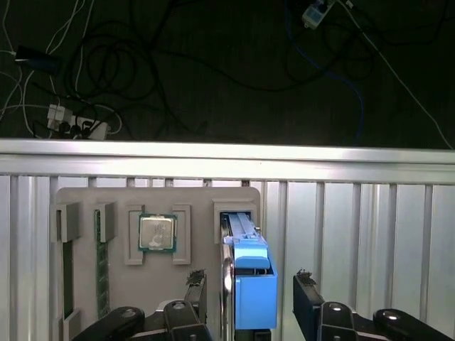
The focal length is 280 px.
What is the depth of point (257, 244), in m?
0.150
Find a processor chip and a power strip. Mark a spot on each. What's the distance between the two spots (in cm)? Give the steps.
Processor chip: at (157, 227), depth: about 27.0 cm
Power strip: at (59, 114), depth: about 105.1 cm
Gap across the image: about 63.1 cm
Depth gap = 105.1 - 27.0 = 78.1 cm
Distance = sqrt(gap across the image^2 + depth gap^2) = sqrt(63.1^2 + 78.1^2) = 100.4 cm
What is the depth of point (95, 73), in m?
1.083
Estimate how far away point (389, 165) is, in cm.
29.6
